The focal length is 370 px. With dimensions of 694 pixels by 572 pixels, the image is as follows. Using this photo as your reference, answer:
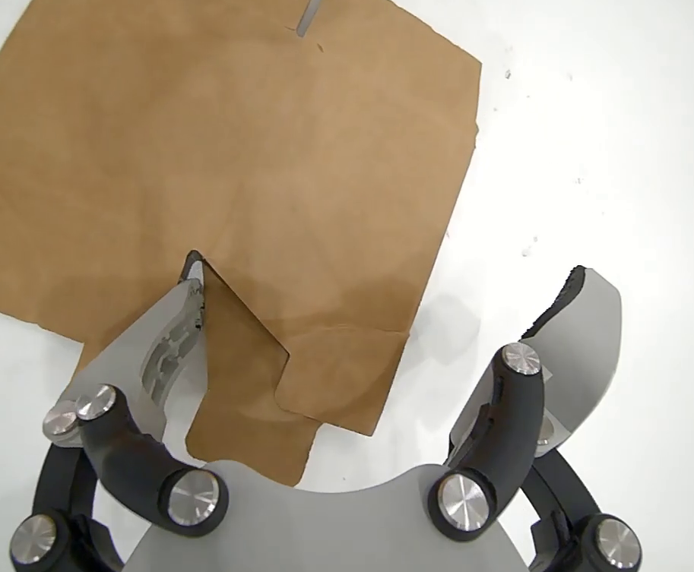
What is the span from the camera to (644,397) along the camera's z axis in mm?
210

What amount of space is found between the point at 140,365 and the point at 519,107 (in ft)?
0.613

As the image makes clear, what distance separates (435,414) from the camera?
16.2cm

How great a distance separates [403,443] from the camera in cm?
15.7

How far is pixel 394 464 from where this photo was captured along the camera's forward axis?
0.157 metres

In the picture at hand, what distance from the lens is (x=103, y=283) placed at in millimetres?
116

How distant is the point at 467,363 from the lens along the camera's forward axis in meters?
0.166

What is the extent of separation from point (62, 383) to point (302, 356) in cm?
7.5

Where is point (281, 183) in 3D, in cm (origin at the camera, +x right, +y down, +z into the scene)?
(-2.6, -3.5, 12.7)

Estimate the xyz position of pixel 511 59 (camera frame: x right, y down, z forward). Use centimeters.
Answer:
(7.8, -10.8, 16.7)

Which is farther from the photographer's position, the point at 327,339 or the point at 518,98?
the point at 518,98

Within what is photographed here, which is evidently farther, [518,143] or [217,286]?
[518,143]

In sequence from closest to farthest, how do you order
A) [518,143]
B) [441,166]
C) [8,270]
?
[8,270], [441,166], [518,143]

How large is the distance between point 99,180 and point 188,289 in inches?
1.77

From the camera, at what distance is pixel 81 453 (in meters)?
0.079

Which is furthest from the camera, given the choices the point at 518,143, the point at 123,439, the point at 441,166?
the point at 518,143

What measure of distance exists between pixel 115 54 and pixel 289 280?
95mm

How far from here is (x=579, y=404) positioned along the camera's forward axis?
77mm

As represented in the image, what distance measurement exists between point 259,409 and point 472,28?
0.614 ft

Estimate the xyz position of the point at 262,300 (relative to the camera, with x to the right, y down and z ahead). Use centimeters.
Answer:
(-3.2, 0.6, 12.8)

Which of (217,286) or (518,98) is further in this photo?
(518,98)

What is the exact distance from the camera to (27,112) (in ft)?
0.344

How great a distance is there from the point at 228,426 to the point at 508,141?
0.169m
